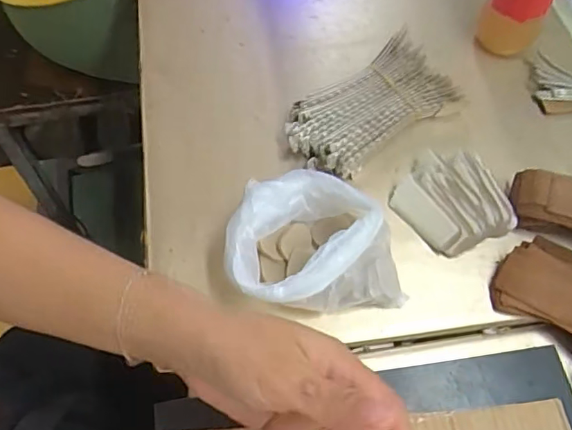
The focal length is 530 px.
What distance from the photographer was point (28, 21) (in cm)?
72.1

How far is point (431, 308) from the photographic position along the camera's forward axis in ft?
1.443

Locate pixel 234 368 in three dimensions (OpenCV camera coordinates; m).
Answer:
(-0.025, 0.075, 0.258)

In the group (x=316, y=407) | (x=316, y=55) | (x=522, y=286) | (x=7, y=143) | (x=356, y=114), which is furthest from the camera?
(x=7, y=143)

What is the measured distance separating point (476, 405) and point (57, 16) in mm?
668

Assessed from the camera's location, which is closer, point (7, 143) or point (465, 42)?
point (465, 42)

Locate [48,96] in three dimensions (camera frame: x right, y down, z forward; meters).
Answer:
(-0.356, -0.178, 0.792)

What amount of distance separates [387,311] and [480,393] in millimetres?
92

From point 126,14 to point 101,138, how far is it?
0.302 meters

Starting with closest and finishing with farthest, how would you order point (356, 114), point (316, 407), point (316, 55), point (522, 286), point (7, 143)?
point (316, 407)
point (522, 286)
point (356, 114)
point (316, 55)
point (7, 143)

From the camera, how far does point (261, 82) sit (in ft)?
1.774

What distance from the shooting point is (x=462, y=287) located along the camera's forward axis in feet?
1.471

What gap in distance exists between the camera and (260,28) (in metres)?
0.564

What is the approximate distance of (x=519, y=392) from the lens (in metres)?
0.390

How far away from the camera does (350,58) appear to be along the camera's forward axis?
557 mm

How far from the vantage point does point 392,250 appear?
0.453 meters

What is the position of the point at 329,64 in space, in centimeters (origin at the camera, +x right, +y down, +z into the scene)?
(4.6, -15.7, 55.1)

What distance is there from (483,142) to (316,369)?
1.108ft

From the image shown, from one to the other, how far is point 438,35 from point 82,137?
622 mm

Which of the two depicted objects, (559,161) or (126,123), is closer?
(559,161)

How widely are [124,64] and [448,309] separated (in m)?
0.568

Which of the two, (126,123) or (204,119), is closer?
(204,119)

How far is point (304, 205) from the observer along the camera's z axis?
1.441ft
